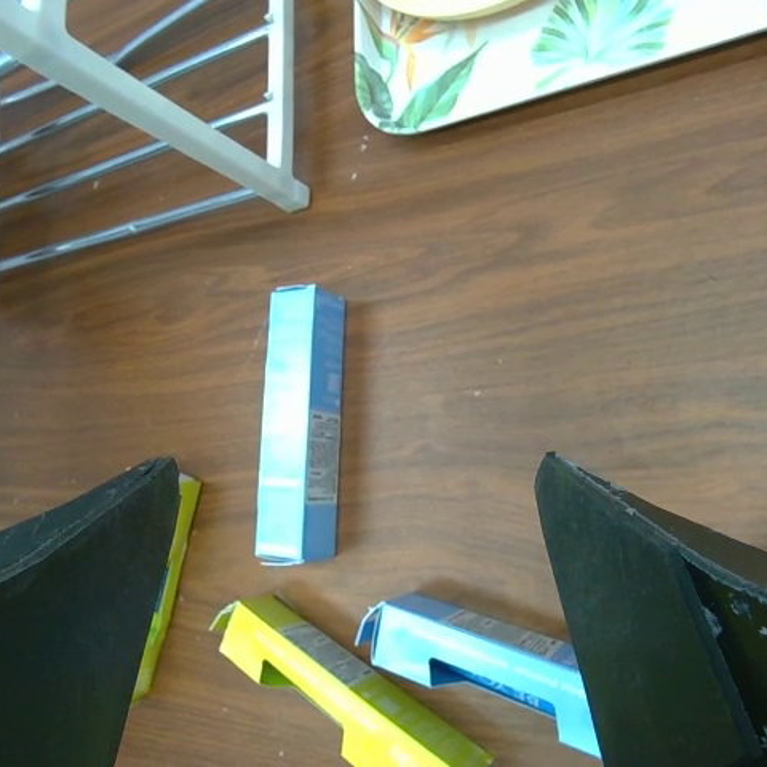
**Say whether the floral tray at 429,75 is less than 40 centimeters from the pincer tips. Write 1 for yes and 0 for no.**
1

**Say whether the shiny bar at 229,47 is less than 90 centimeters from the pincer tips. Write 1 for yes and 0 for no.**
1

